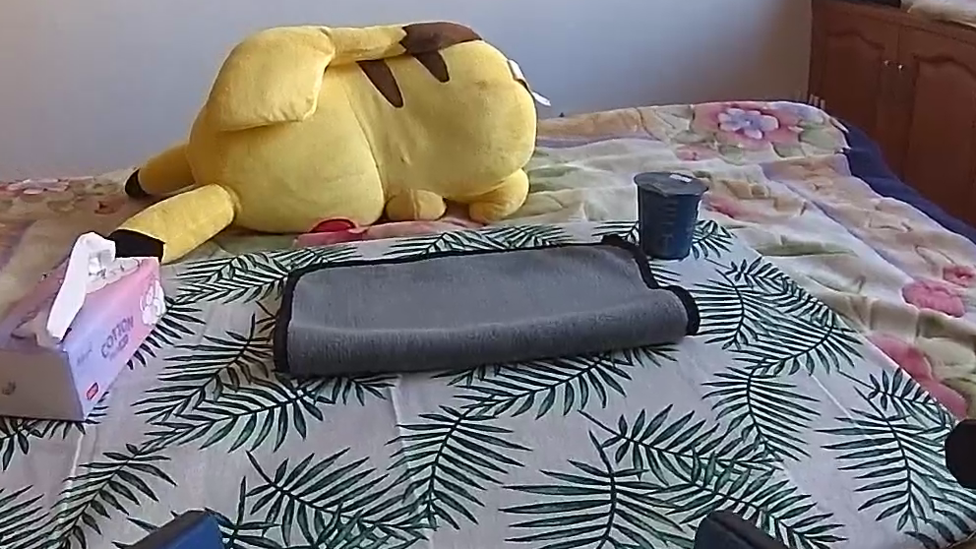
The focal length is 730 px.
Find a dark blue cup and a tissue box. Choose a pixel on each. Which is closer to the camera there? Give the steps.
Dark blue cup: pixel (669, 213), depth: about 61.3 cm
Tissue box: pixel (73, 336), depth: about 41.5 cm
Compare the depths: 41.5 < 61.3
Closer: tissue box
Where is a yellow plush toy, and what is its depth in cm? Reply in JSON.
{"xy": [357, 134], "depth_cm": 73.2}
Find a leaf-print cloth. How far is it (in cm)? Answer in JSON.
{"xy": [446, 472], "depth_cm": 38.6}
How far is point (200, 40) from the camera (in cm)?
154.7
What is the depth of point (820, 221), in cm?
76.9
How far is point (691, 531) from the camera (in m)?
0.330
